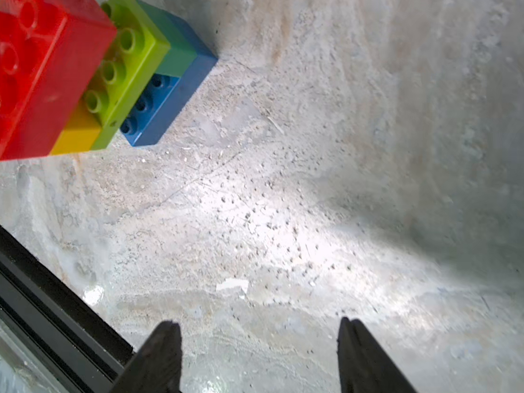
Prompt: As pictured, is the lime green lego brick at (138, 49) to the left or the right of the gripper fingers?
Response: left

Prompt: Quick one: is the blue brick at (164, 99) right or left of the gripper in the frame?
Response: left

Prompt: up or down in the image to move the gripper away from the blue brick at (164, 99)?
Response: down

